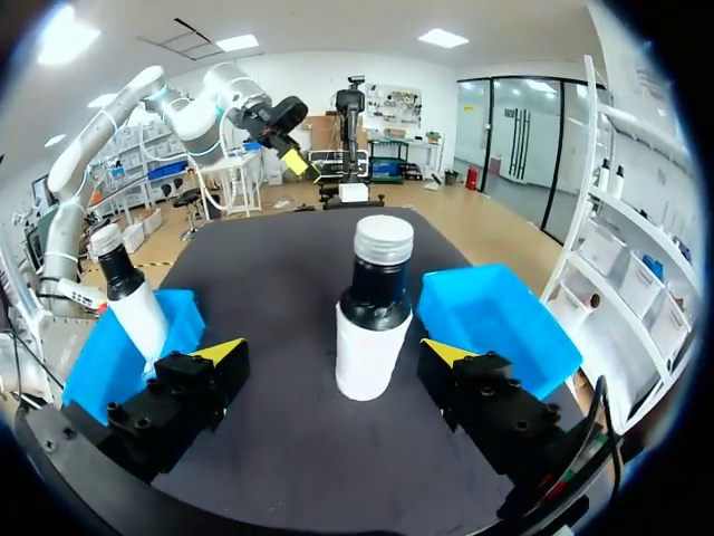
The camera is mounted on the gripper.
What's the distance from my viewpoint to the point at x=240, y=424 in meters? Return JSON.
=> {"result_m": 0.20}
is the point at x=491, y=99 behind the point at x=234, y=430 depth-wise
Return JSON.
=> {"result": true}
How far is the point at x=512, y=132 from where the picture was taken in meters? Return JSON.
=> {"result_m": 2.75}
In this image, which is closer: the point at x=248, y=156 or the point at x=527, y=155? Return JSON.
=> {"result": "point at x=248, y=156"}
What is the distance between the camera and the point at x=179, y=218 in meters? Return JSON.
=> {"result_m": 2.66}
